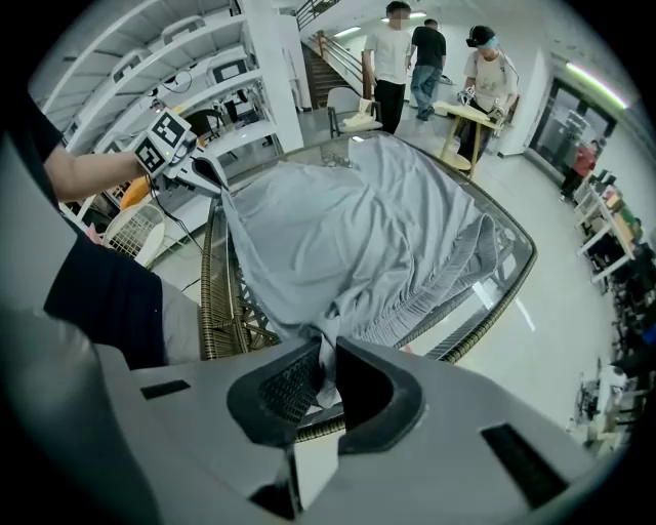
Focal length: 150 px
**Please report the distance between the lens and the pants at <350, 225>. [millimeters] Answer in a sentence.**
The range from the camera to the pants at <350, 225> is 242 mm.

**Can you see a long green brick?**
no

